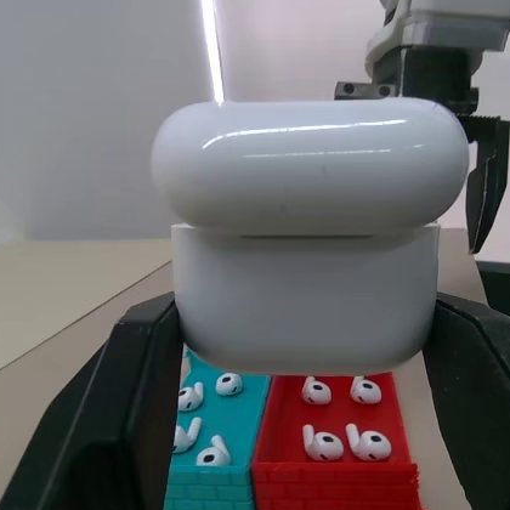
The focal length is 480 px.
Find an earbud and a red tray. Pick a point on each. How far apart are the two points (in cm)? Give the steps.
Earbud: at (370, 447), depth ≈ 23.3 cm
Red tray: at (351, 493), depth ≈ 19.8 cm
Offset in the image plane ≈ 1.8 cm
Depth offset = 23.3 - 19.8 = 3.5 cm
Straight-line distance = sqrt(offset in the image plane^2 + depth offset^2) = sqrt(1.8^2 + 3.5^2) = 3.9 cm
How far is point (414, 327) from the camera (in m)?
0.085
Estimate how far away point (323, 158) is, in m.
0.070
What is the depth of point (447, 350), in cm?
8.3
